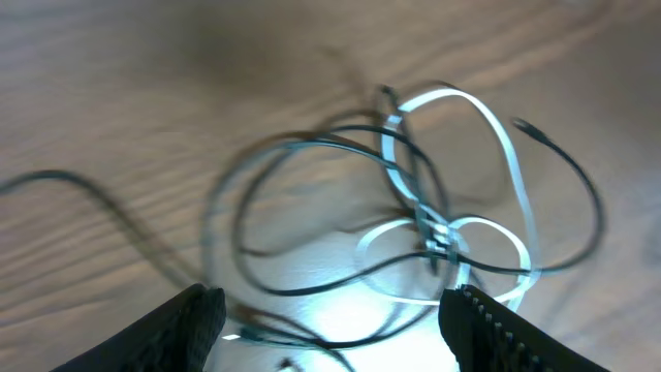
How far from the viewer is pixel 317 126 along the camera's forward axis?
0.283 m

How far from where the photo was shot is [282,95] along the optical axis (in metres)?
0.280

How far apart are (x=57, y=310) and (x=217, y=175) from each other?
0.163 meters

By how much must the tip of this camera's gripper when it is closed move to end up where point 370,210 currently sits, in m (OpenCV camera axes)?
(0.033, -0.013, 0.194)

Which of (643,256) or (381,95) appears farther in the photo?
(643,256)

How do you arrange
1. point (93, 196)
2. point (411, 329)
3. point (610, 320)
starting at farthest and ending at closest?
point (610, 320) > point (411, 329) > point (93, 196)

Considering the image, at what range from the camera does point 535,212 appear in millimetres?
307

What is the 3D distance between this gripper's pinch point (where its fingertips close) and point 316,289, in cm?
19.7

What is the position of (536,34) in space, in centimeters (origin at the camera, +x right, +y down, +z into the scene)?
(18.7, -13.9, 30.5)

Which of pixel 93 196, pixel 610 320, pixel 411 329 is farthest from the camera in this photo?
pixel 610 320

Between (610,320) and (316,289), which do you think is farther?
(610,320)

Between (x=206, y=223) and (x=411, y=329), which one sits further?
(x=411, y=329)

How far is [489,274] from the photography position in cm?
30.2

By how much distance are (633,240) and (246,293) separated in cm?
36.5

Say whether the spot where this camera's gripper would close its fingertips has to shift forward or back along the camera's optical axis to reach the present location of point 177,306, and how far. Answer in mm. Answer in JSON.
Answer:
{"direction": "back", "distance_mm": 17}

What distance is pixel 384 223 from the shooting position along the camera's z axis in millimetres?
291

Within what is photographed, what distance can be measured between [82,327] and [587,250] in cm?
44.5

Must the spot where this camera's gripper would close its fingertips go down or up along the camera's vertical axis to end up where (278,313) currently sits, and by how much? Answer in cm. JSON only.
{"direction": "down", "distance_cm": 7.3}

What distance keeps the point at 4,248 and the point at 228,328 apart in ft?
0.597

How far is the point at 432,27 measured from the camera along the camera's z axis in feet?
0.964

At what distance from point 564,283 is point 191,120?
0.364 meters

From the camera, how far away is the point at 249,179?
10.92 inches

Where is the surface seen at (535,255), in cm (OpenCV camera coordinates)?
(18.7, 6.4, 30.7)

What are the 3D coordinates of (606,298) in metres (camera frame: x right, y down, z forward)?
(0.261, 0.107, 0.316)

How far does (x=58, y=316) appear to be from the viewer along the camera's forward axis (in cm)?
26.2

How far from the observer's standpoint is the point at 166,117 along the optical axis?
0.884ft

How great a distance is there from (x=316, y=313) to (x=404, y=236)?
100mm
